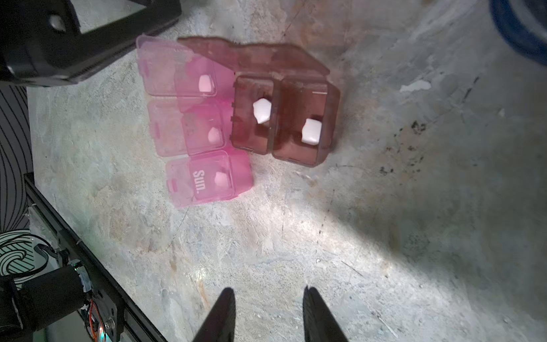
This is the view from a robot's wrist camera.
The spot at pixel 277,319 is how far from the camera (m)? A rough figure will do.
The spot at pixel 277,319 sits about 0.16 m away.
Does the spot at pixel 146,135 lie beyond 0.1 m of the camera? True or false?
True.
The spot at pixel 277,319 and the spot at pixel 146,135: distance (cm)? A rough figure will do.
That's roughly 19 cm.
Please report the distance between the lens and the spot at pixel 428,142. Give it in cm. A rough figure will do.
Close to 11 cm.
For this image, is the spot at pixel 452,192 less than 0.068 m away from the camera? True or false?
False.
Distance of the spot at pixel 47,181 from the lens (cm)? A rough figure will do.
Its depth is about 38 cm.
